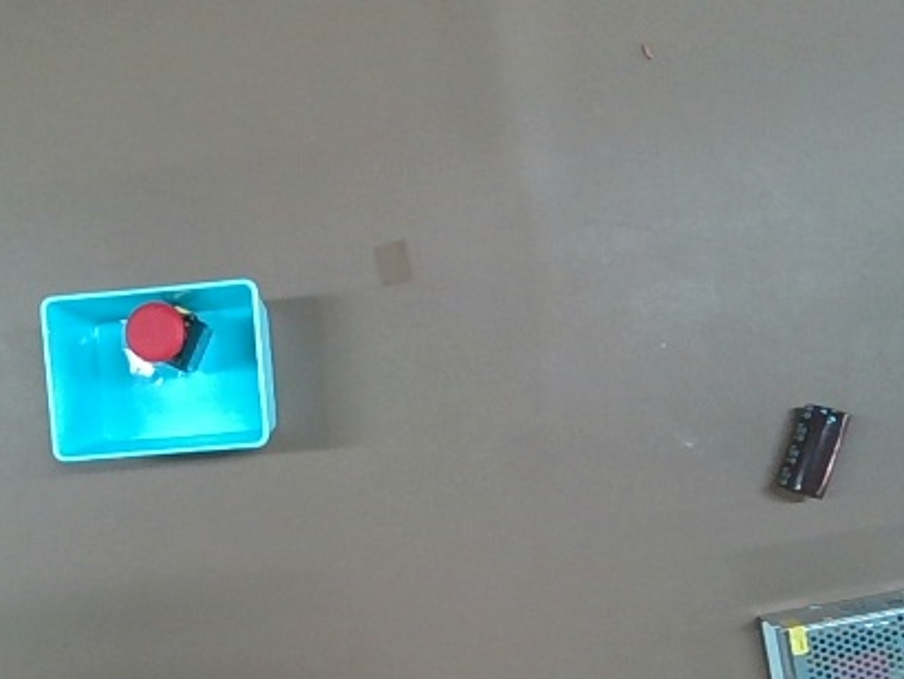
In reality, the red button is 3.8 centimeters wide.
